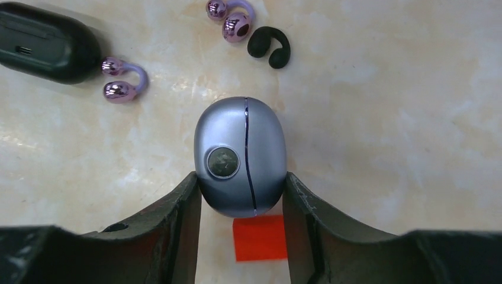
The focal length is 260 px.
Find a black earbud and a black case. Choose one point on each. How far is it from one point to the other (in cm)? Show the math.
Black earbud: at (260, 41), depth ≈ 15.4 cm
Black case: at (49, 45), depth ≈ 14.5 cm
Difference across the image ≈ 12.2 cm
Depth difference = 15.4 − 14.5 = 0.9 cm
Straight-line distance = √(difference across the image² + depth difference²) = √(12.2² + 0.9²) = 12.2 cm
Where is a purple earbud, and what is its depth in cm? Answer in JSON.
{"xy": [235, 29], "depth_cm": 14.8}
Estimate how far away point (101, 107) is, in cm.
17.0
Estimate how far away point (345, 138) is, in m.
0.165
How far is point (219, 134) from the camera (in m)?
0.124
